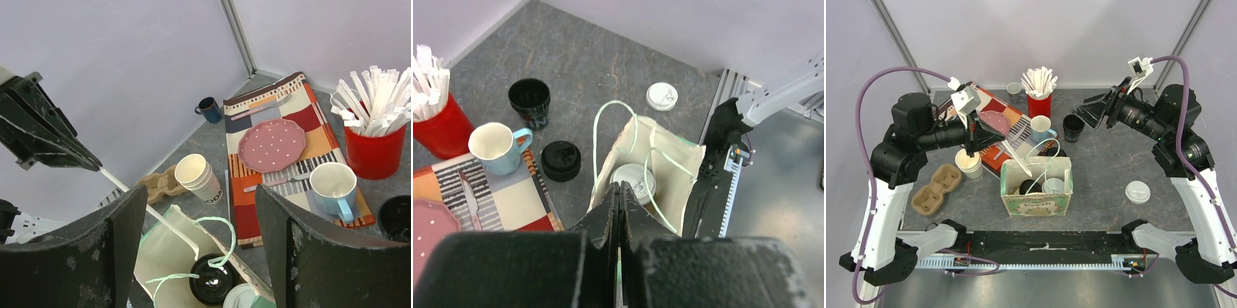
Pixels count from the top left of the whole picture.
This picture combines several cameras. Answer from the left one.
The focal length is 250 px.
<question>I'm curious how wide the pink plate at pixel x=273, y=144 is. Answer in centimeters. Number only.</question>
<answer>19.5</answer>
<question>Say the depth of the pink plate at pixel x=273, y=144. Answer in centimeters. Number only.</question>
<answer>73.6</answer>
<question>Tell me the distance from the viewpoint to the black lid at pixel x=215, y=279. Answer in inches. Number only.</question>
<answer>17.9</answer>
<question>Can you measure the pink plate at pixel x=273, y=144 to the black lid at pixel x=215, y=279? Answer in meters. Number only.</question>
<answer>0.421</answer>
